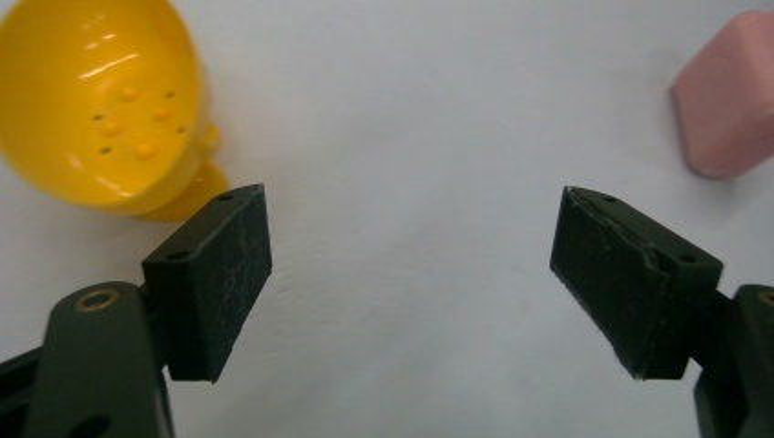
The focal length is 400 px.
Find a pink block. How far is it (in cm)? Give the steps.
Location: (723, 84)
Endpoints: (722, 28), (722, 177)
Apparent size = 177 − 28 = 149 px
Actual size ≈ 8.2 cm
Depth = focal length × actual size / apparent size = 400 × 8.2 / 149 = 22.0 cm
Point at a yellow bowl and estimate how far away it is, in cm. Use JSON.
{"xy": [112, 141], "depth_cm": 17.1}
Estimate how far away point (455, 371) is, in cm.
15.8
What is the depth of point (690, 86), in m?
0.228
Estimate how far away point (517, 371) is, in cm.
16.0
